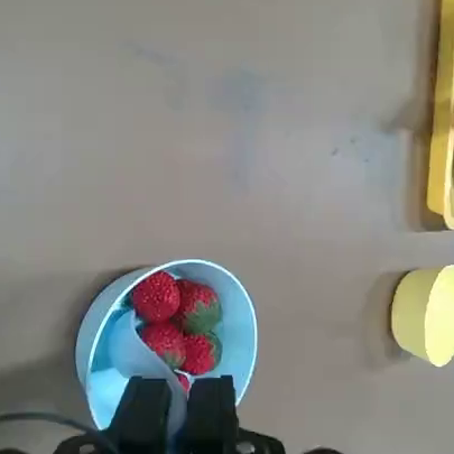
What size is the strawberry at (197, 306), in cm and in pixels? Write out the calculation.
Physical size ≈ 3.2 cm
Edge pixels: (196, 333), (199, 283)
Apparent size = √((199 - 196)² + (333 - 283)²) = 50 px
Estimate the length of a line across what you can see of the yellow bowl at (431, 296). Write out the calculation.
Physical size ≈ 10.3 cm
Edge pixels: (429, 269), (429, 362)
Apparent size = 362 - 269 = 93 px
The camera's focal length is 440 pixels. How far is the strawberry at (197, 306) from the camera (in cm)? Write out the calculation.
Distance = focal length × physical size / apparent size = 440 × 3.2 / 50 = 28.2 cm
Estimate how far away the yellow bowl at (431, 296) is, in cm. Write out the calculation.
Distance = focal length × physical size / apparent size = 440 × 10.3 / 93 = 48.7 cm
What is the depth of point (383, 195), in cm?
47.1
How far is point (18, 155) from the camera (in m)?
0.23
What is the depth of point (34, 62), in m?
0.23
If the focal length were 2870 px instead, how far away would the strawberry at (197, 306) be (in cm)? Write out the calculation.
Distance = focal length × physical size / apparent size = 2870 × 3.2 / 50 = 183.7 cm
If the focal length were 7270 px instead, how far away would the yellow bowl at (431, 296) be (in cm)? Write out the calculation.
Distance = focal length × physical size / apparent size = 7270 × 10.3 / 93 = 805.2 cm
